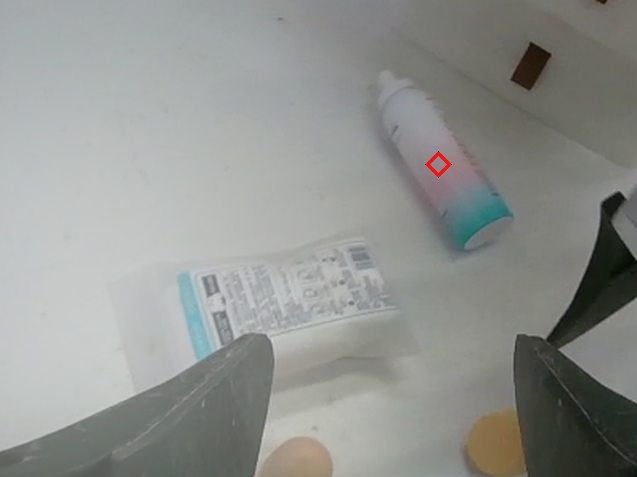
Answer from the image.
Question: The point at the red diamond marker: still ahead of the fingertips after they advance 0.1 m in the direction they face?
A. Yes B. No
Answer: A

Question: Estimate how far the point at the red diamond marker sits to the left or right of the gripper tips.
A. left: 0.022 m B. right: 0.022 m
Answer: B

